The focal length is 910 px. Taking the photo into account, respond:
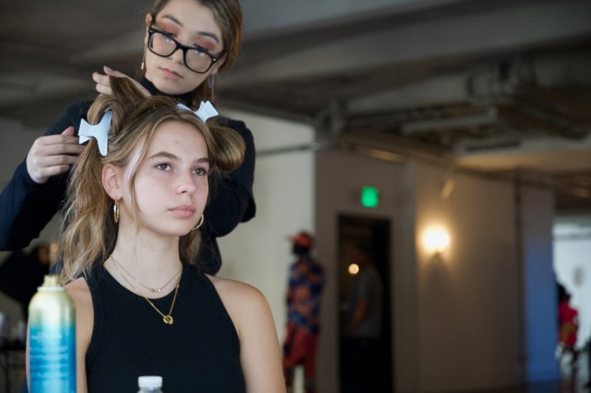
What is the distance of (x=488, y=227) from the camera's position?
1190cm

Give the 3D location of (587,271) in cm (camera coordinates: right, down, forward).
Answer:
(715, 184, 2228)

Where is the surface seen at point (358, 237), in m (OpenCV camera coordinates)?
(0.68, 0.45, 9.88)

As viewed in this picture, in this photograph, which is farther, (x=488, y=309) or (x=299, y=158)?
(x=488, y=309)

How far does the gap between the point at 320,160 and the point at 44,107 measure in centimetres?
273

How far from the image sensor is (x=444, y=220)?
10.9 metres

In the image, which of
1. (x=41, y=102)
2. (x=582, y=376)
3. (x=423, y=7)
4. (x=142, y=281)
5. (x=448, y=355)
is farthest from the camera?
(x=582, y=376)

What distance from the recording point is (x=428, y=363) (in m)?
10.4

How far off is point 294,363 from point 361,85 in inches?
102

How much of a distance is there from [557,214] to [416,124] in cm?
1030

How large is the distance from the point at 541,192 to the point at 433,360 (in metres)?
3.86

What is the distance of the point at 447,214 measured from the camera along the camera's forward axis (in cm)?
1102

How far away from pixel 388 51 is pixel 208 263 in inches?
205

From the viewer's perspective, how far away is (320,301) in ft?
28.3

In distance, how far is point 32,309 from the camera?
1.04m

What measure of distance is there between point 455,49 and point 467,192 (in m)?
5.15

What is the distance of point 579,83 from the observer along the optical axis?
24.8ft

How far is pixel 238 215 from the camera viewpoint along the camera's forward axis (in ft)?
6.07

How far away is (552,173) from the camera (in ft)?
42.7

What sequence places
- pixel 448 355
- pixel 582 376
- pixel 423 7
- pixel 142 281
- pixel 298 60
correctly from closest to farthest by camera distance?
1. pixel 142 281
2. pixel 423 7
3. pixel 298 60
4. pixel 448 355
5. pixel 582 376

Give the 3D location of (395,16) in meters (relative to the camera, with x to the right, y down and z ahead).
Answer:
(0.72, -1.31, 6.62)

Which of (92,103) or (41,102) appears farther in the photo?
(41,102)

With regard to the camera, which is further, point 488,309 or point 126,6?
point 488,309
